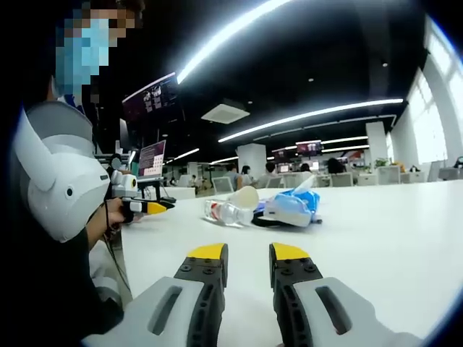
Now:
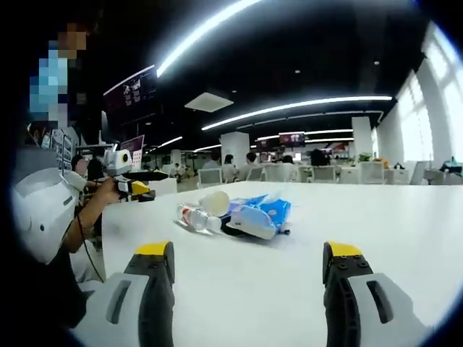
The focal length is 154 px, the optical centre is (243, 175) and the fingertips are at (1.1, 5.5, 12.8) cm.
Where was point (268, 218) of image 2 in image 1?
[303, 205]
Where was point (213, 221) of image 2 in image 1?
[245, 213]
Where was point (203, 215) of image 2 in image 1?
[234, 208]
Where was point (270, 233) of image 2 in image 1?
[306, 219]
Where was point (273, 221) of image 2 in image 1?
[308, 207]
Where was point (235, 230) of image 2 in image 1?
[267, 221]
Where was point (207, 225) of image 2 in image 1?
[238, 217]
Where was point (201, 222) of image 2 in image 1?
[232, 215]
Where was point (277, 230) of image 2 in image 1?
[310, 219]
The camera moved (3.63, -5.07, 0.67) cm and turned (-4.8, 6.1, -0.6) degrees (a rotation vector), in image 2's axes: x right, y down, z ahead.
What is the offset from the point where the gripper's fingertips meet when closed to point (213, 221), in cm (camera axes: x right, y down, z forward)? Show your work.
In image 1: (245, 213)
Lens distortion: too large to triangulate
Estimated depth ≈ 34.5 cm
Right of the camera ≈ -7.1 cm
Down from the camera ≈ 10.8 cm
From the fingertips = (right, down, depth) - fingertips = (-7.1, 10.8, 34.5) - (1.1, 5.5, 12.8) = (-8.2, 5.3, 21.7) cm
Between the fingers? no
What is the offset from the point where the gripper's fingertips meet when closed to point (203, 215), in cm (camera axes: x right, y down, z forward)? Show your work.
In image 1: (234, 208)
Lens distortion: too large to triangulate
Estimated depth ≈ 36.2 cm
Right of the camera ≈ -9.8 cm
Down from the camera ≈ 9.9 cm
From the fingertips = (right, down, depth) - fingertips = (-9.8, 9.9, 36.2) - (1.1, 5.5, 12.8) = (-10.9, 4.4, 23.4) cm
Between the fingers? no
